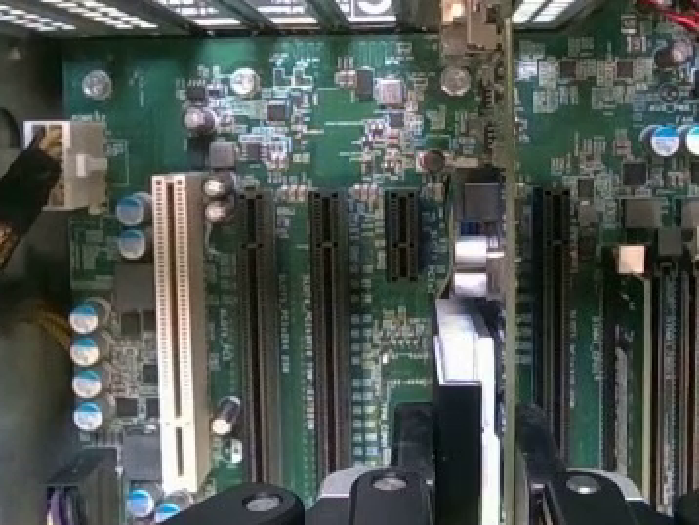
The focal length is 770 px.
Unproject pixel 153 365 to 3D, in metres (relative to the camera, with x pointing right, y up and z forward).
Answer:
(-0.054, -0.028, 0.223)

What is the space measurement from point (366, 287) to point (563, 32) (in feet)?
0.289

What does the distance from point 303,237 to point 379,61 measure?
0.053 meters

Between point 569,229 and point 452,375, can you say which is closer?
point 452,375

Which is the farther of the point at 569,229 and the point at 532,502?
the point at 569,229

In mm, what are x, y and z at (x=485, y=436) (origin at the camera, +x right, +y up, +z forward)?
(27, -34, 153)

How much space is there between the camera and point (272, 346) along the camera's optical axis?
21.7 centimetres

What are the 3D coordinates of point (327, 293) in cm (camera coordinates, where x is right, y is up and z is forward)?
(-0.6, -0.8, 21.5)

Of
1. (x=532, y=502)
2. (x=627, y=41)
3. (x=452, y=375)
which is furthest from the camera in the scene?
(x=627, y=41)

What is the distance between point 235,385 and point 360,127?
0.080m

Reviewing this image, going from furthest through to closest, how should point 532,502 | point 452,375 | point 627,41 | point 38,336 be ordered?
point 38,336
point 627,41
point 452,375
point 532,502

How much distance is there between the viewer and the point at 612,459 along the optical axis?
0.709ft

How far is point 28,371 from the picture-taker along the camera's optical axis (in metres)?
0.218

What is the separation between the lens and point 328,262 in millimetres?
211

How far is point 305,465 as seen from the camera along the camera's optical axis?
0.224 meters

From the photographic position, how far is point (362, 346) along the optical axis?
21.9cm

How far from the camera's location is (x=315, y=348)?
0.218 m

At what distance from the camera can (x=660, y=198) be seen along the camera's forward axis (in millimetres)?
204

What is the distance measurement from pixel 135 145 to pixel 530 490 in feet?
0.470

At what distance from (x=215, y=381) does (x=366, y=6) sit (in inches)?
4.38

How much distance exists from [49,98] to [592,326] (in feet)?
0.539

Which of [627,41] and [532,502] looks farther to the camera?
[627,41]

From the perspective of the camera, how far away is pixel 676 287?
0.673 ft
